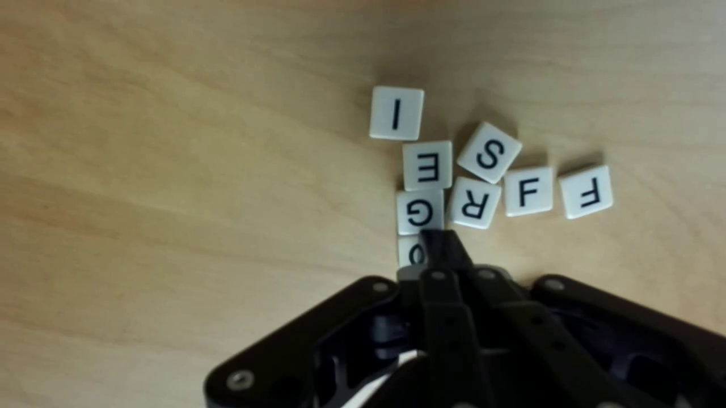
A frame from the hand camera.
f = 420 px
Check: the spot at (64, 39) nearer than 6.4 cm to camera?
no
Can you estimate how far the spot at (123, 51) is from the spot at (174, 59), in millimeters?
17 mm
